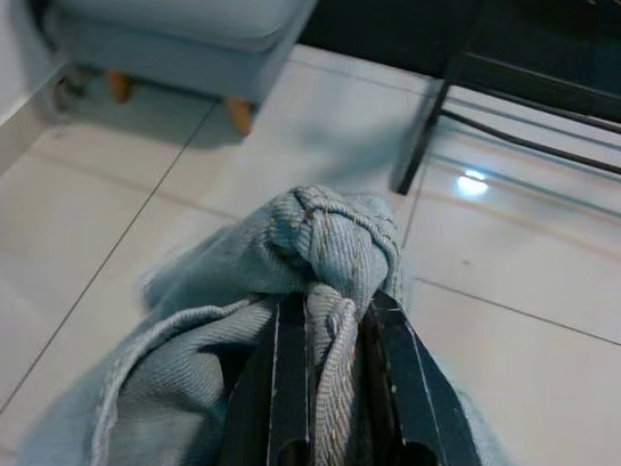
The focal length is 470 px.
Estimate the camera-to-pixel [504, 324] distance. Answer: ~0.876 m.
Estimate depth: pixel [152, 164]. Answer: ~1.030 m.
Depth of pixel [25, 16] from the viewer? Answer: ~0.935 m.
